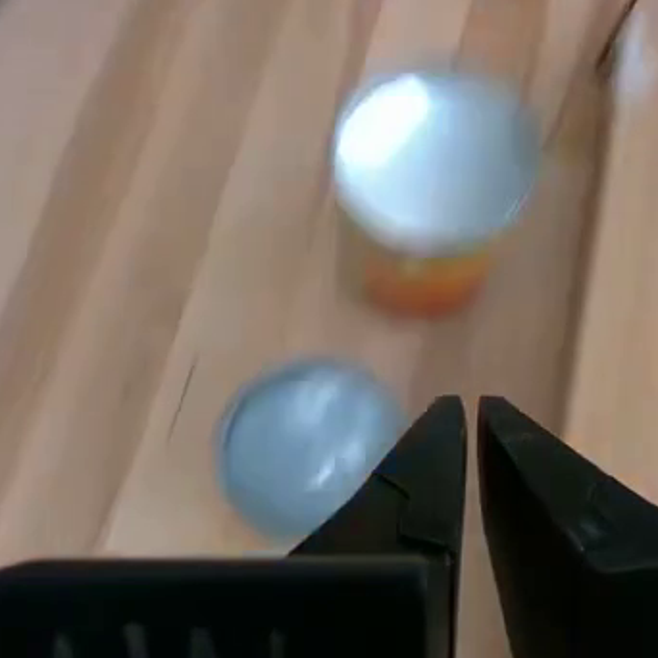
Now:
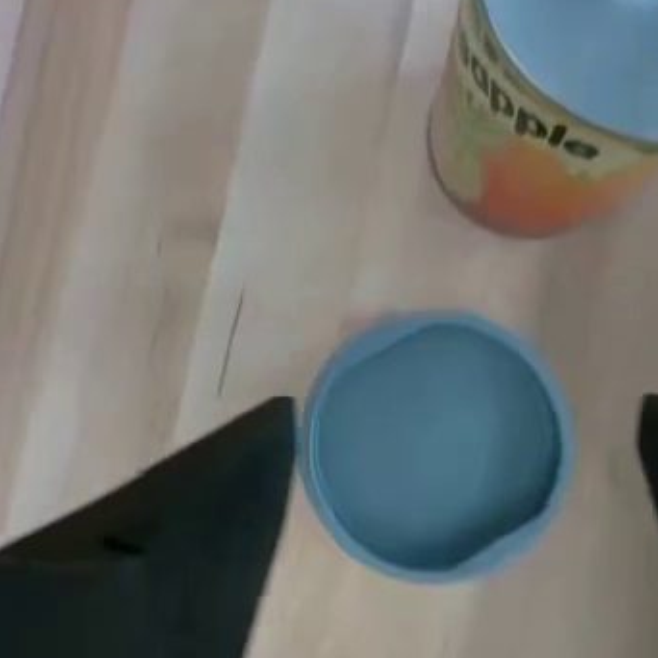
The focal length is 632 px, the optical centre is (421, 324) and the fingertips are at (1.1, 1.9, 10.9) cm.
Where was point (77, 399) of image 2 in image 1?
[66, 428]
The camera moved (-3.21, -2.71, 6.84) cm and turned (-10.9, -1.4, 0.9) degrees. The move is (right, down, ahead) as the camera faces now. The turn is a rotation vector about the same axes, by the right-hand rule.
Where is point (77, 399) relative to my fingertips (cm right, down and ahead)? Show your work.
Same point in image 1: (66, 428)
Lens distortion: small
With the camera's turn undone = (66, 428) rotated by (10.9, 1.4, -0.9) degrees = (91, 312)
Parallax in y = 312 - 399 = -87 px
Pixels from centre = 312 - 324 = -12 px
Depth = (focal length * move down - pixels from centre * move ahead) / parallax = (632 * (-2.71) - (-12) * 6.84) / (-87) = (-1712.72 - (-82.08)) / (-87) = -1630.64 / (-87) = 18.7 cm
Right of the camera = (x - centre x) * depth / focal length = (77 - 421) * 18.7 / 632 = -10.2 cm
Down from the camera = (y - centre y) * depth / focal length = (399 - 324) * 18.7 / 632 = 2.2 cm
From the fingertips = (right, down, depth) - fingertips = (-10.2, 2.2, 18.7) - (1.1, 1.9, 10.9) = (-11.3, 0.3, 7.8) cm
Between the fingers? no
